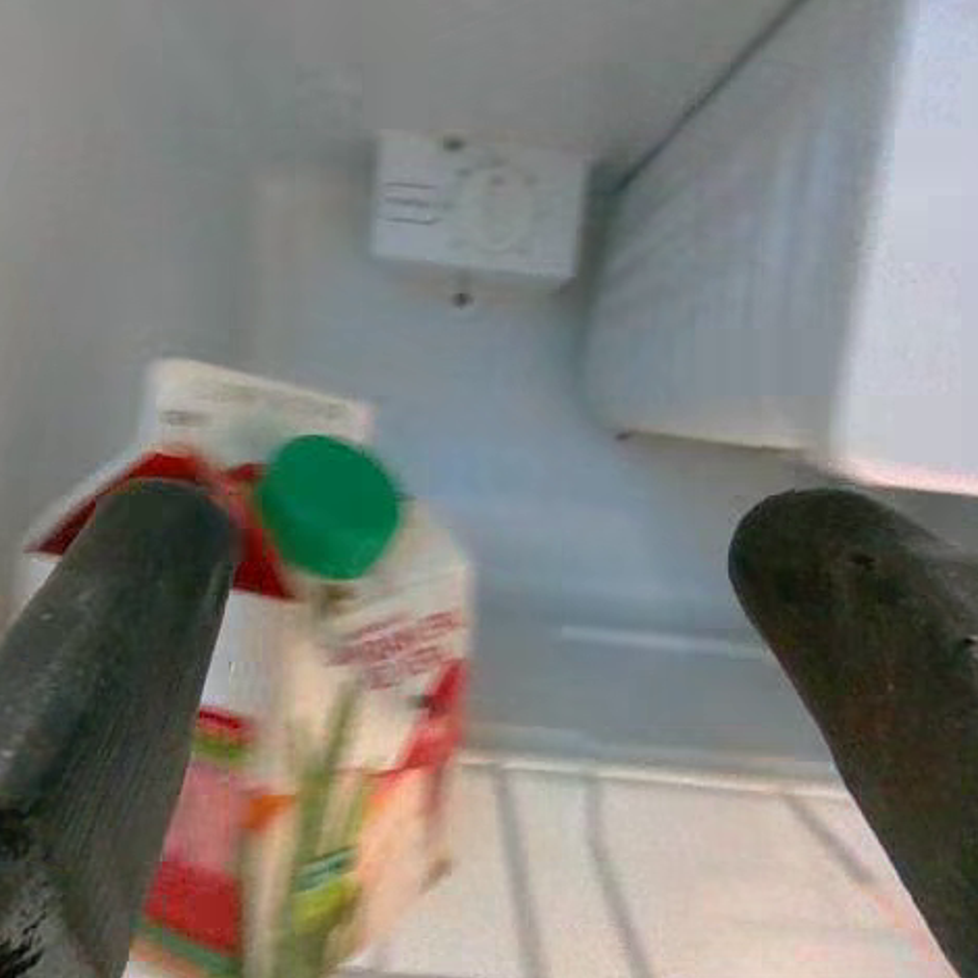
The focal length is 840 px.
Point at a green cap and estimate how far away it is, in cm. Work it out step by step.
Pixel: (329, 506)
Endpoints: (266, 473), (388, 541)
Span in the image = sqrt((388 - 266)^2 + (541 - 473)^2) = 140 px
Physical span: about 2.5 cm
Depth = focal length * physical span / span in the image = 840 * 2.5 / 140 = 15.0 cm
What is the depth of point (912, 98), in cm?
12.3
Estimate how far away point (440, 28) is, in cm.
25.0
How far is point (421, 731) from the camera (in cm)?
16.1
